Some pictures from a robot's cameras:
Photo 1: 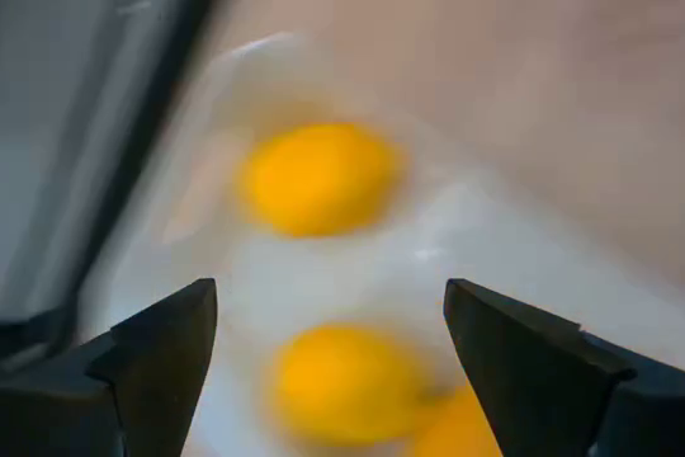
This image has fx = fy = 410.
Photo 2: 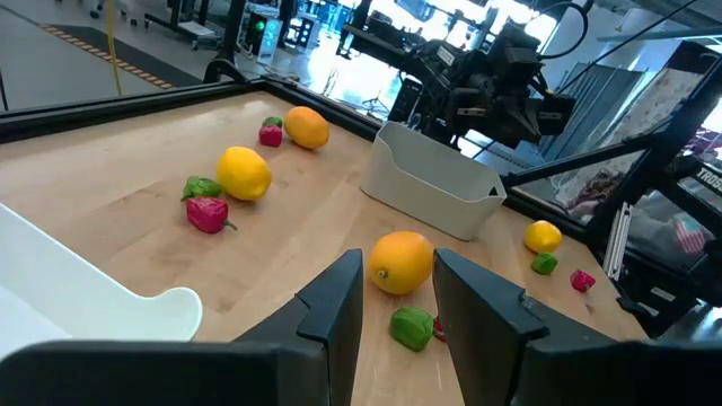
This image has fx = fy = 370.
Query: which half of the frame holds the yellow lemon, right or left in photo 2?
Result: Left
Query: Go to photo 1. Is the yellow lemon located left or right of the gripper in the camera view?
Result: Right
